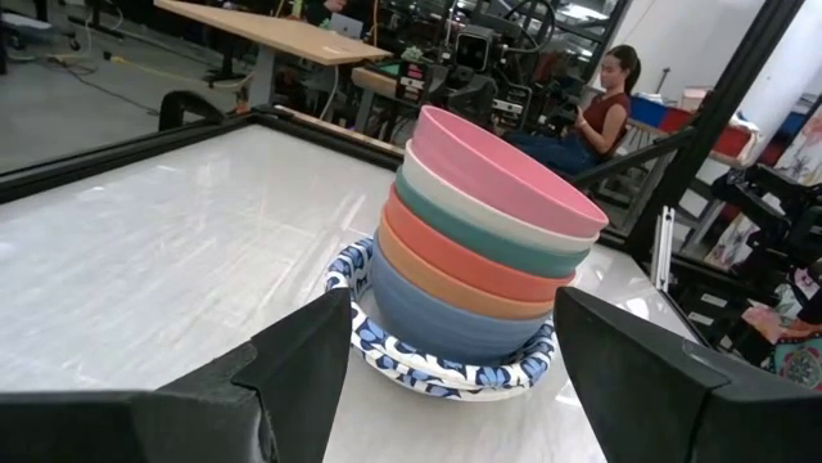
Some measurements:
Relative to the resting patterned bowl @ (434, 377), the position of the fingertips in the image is higher.
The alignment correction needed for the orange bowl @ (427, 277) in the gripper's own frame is 0.3 centimetres to the left and 6.3 centimetres down.
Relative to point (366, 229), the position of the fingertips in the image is lower.
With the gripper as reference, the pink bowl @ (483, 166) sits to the right.
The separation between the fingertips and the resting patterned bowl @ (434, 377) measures 16.4 centimetres.
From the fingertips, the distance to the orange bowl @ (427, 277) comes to 16.3 centimetres.
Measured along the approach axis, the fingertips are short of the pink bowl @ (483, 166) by 13.9 centimetres.
